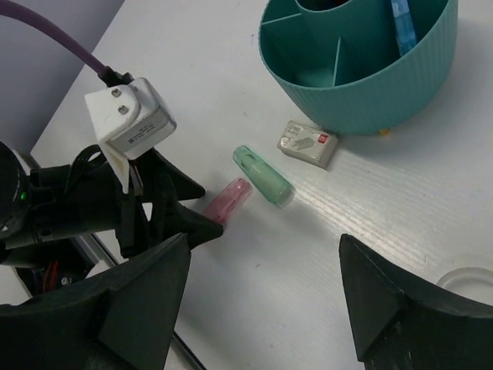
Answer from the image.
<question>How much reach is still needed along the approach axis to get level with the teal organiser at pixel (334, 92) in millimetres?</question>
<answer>121 mm</answer>
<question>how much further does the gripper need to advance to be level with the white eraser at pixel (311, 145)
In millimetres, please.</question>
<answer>159 mm</answer>
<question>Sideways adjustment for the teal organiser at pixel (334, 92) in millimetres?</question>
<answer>right 45 mm</answer>
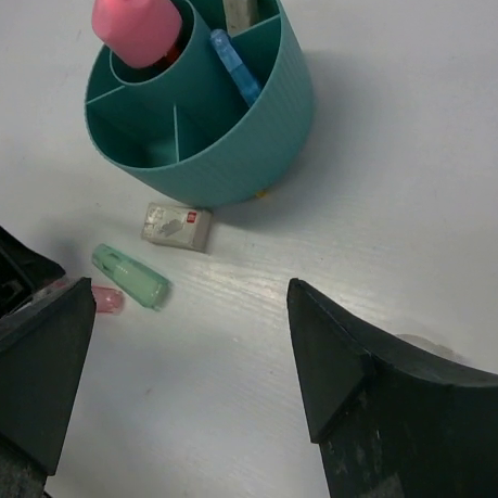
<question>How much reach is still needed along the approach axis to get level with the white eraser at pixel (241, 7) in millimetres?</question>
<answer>204 mm</answer>
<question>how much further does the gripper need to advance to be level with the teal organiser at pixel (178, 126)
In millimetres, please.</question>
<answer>130 mm</answer>
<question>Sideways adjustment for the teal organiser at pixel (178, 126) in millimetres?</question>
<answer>left 11 mm</answer>
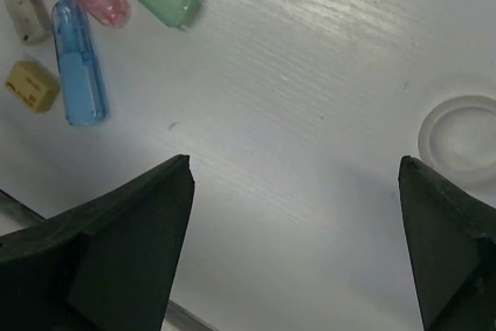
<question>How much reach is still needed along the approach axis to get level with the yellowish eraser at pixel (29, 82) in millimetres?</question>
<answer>131 mm</answer>
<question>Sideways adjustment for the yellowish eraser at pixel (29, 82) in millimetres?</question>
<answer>left 188 mm</answer>
